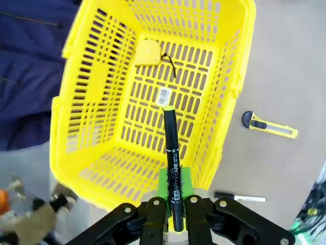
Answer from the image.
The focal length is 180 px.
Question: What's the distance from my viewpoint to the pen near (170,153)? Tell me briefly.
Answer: Somewhere near 131 mm.

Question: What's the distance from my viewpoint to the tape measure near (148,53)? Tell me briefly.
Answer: Somewhere near 384 mm.

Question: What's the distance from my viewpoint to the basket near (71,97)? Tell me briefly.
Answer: Somewhere near 276 mm.

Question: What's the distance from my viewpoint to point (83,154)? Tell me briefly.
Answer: Somewhere near 347 mm.

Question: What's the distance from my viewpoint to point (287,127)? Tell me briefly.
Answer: Somewhere near 359 mm.

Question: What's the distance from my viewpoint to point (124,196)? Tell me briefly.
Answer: Somewhere near 287 mm.

